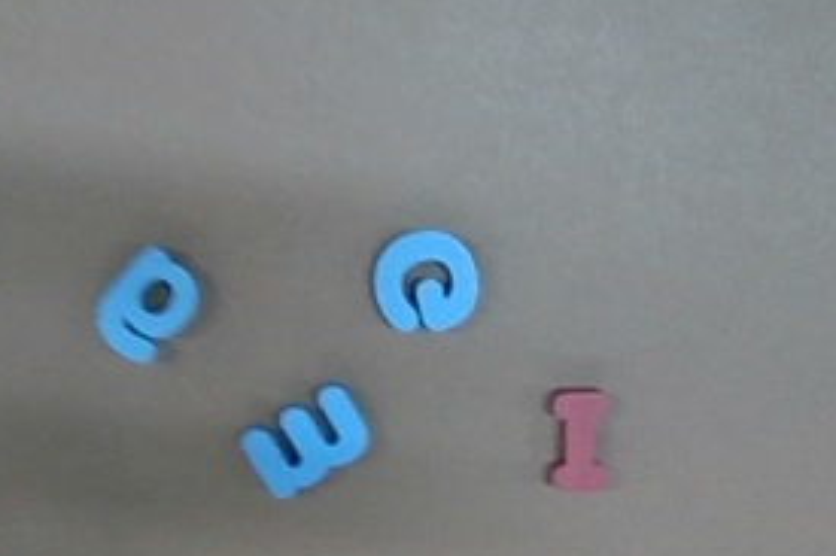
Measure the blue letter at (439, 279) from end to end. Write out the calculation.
Physical size: about 3.1 cm
Endpoints: (375, 279), (478, 279)
Size in pixels = 478 - 375 = 103 px
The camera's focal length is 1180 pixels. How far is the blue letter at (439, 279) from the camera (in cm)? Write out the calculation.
Depth = focal length * physical size / size in pixels = 1180 * 3.1 / 103 = 35.5 cm
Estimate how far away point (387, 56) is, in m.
0.352
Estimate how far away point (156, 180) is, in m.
0.357
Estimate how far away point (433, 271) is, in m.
0.363
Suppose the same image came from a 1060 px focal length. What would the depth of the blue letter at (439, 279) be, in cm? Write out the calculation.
Depth = focal length * physical size / size in pixels = 1060 * 3.1 / 103 = 31.9 cm
